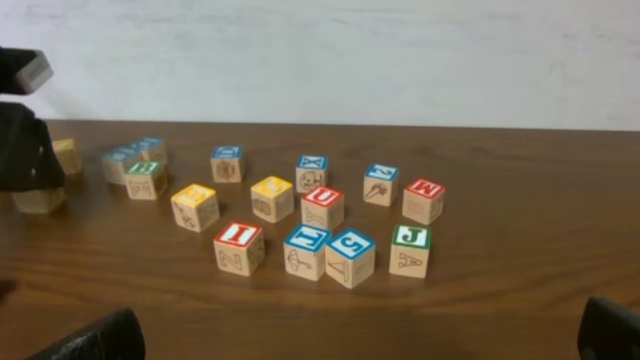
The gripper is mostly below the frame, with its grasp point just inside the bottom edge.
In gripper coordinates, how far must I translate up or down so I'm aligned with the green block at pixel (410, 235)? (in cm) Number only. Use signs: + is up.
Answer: -10.9
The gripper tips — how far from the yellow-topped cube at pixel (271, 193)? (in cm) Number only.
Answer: 31.5
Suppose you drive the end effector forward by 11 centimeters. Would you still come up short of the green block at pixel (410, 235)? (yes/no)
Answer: Yes.
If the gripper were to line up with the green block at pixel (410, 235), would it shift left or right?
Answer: right
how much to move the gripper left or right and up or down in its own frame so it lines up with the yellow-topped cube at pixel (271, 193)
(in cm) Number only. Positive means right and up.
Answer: (-7.7, -10.0)
